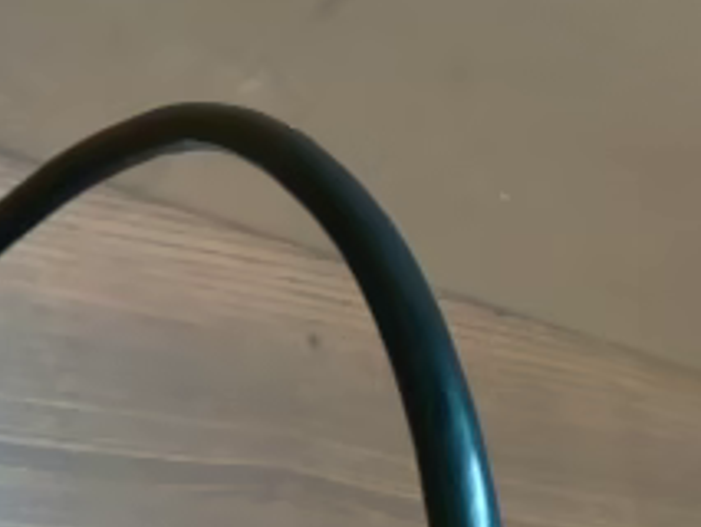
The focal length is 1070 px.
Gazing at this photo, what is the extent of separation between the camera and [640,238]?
74.6 centimetres

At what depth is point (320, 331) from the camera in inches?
27.33

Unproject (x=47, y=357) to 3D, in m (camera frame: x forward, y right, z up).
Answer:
(0.566, -0.150, -0.048)

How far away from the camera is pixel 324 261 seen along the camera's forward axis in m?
0.723

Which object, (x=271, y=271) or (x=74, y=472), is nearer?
(x=74, y=472)

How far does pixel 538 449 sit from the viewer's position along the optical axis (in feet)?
2.541

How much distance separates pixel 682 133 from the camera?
25.32 inches

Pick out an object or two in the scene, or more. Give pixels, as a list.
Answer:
- cables (205,126)

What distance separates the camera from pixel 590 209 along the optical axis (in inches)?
27.96

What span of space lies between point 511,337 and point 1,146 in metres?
0.391

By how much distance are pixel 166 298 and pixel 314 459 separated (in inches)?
5.01

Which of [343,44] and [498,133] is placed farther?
[498,133]

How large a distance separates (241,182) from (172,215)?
47 mm

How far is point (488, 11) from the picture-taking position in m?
0.544

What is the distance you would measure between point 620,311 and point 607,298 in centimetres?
2.8

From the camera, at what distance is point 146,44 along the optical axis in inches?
21.54

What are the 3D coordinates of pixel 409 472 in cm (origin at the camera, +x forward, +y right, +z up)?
(68.4, 3.9, -13.4)
